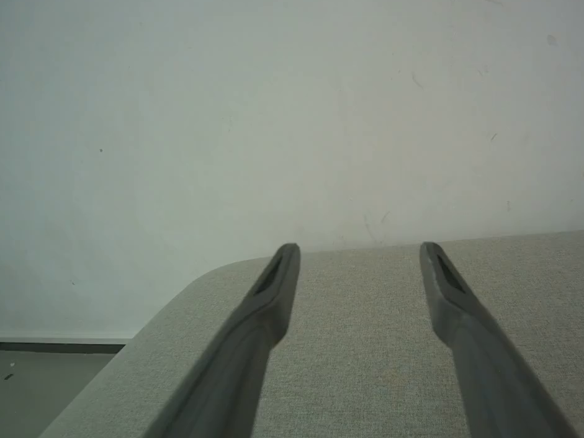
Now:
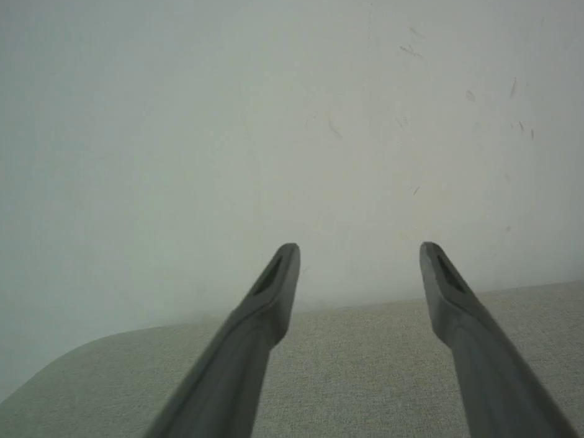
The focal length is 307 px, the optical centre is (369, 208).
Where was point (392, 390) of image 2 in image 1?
[480, 288]
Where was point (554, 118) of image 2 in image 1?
out of view
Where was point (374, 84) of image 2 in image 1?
[456, 35]
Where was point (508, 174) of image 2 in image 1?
out of view
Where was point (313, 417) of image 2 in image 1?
[418, 302]
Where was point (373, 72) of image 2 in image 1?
[455, 23]
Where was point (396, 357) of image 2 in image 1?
[481, 269]
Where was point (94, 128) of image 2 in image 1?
[219, 92]
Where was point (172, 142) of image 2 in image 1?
[281, 101]
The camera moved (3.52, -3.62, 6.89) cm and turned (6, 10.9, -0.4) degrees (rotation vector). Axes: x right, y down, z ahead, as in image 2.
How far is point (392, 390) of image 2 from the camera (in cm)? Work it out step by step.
Match in image 1: (480, 288)
Lens distortion: small
Corrected for the turn = (480, 288) rotated by (-6, -10.9, 0.4) degrees = (419, 319)
Shift in y = 319 - 390 = -71 px
Pixels from centre = 319 - 208 = 111 px
Depth = (focal length × move down - pixels from centre × move ahead) / shift = (307 × (-3.62) - 111 × 6.89) / (-71) = (-1111.34 - 764.79) / (-71) = -1876.13 / (-71) = 26.4 cm
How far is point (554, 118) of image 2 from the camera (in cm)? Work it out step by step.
Match in image 1: out of view, so can't triangulate
Depth ≈ 45.1 cm
